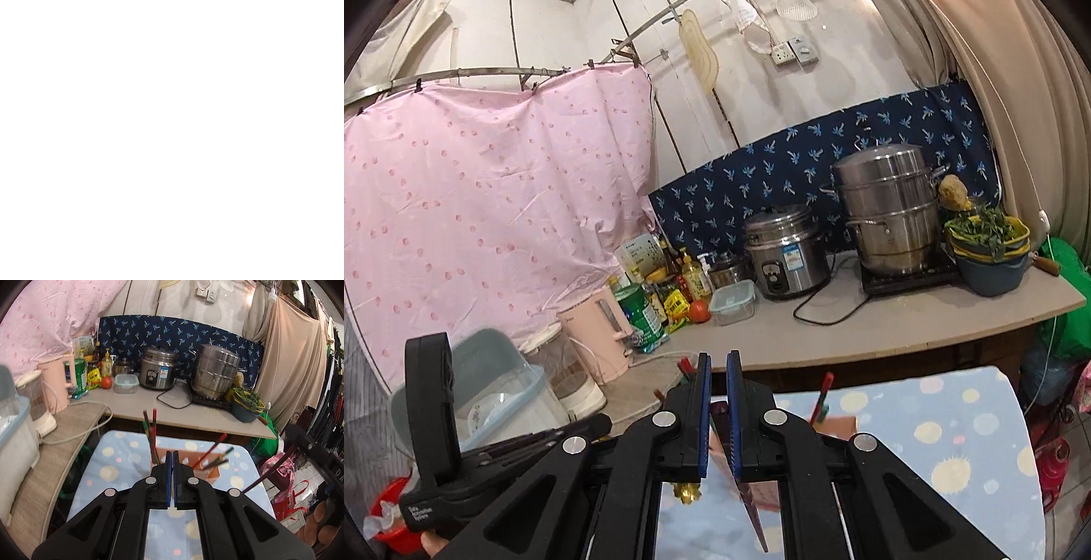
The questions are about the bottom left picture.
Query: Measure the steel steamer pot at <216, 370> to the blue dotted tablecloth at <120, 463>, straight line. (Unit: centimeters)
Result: 66.0 cm.
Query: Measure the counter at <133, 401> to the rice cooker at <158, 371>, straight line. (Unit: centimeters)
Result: 23.5 cm.
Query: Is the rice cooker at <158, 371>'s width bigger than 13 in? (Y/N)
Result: N.
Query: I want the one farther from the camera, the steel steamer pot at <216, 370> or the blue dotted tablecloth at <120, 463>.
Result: The steel steamer pot.
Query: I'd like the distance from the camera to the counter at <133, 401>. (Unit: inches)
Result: 27.3 in.
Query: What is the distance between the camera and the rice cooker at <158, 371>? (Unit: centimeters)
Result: 76.1 cm.
